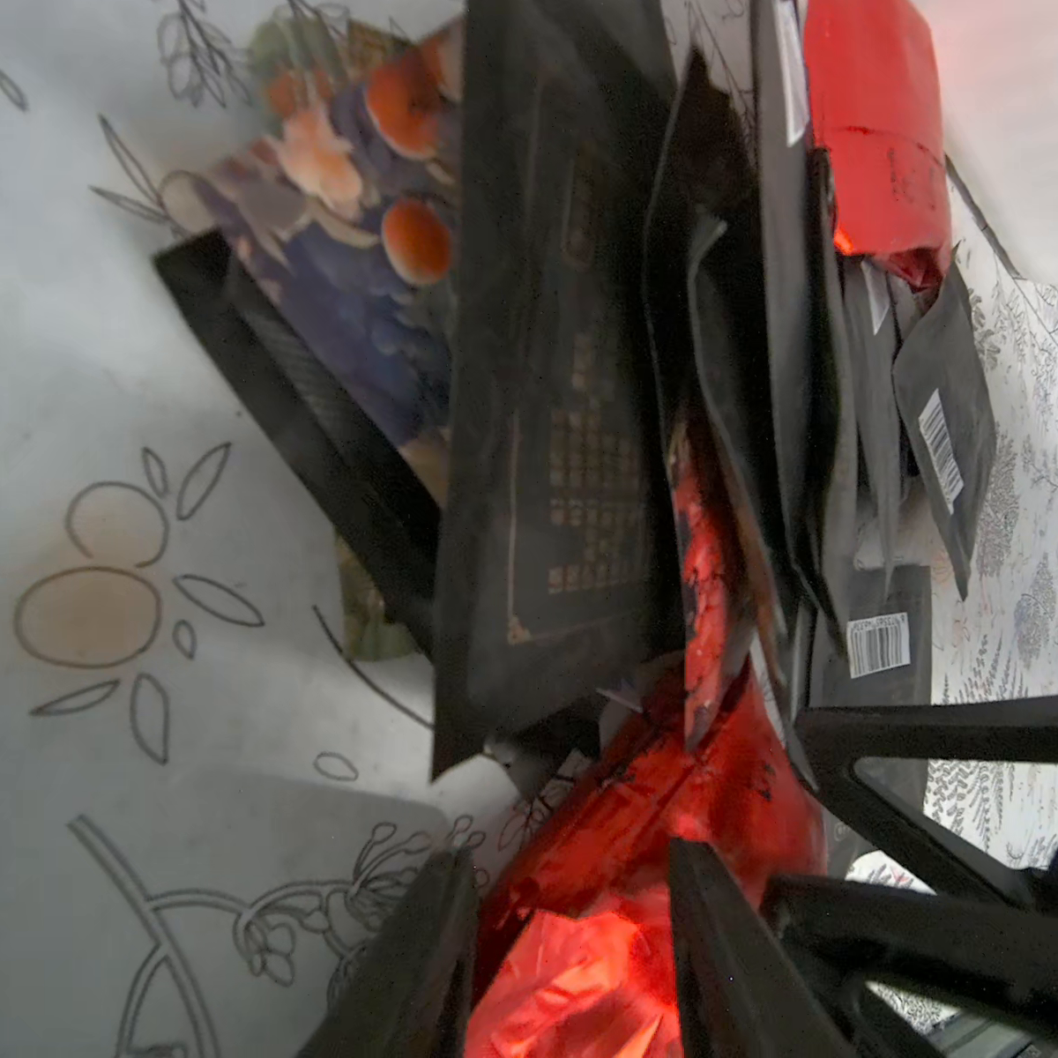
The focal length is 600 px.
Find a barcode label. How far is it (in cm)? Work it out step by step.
Position in the image: (931, 420)
Edge pixels: (927, 402), (954, 502)
Apparent size = √((954 − 927)² + (502 − 402)²) = 104 px
Actual size ≈ 3.4 cm
Distance from the camera = focal length × actual size ÷ apparent size = 600 × 3.4 ÷ 104 = 19.6 cm
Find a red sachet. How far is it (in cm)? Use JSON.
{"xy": [872, 68], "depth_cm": 10.9}
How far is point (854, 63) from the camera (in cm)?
10.5
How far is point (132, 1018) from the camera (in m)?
0.07
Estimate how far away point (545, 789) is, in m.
0.11
